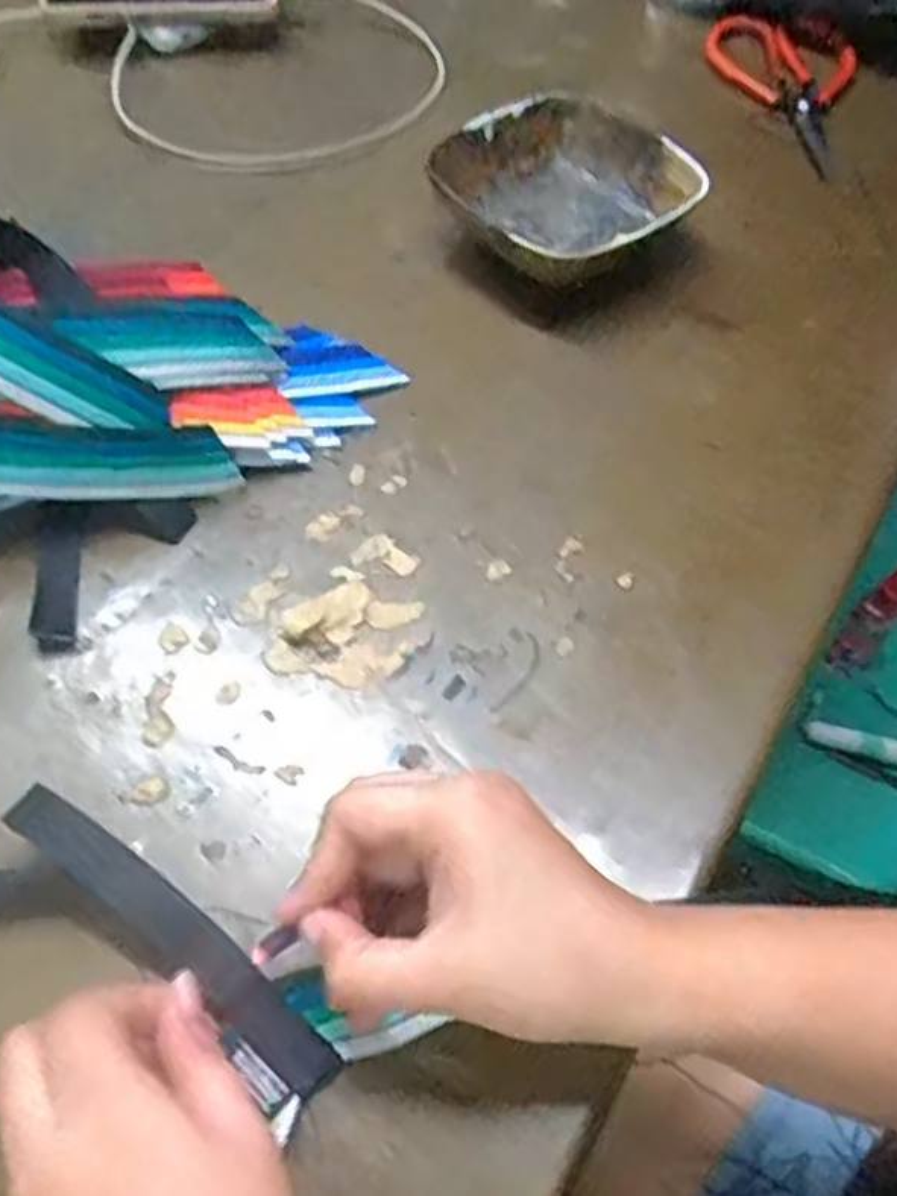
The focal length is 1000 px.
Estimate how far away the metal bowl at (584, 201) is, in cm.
55.3
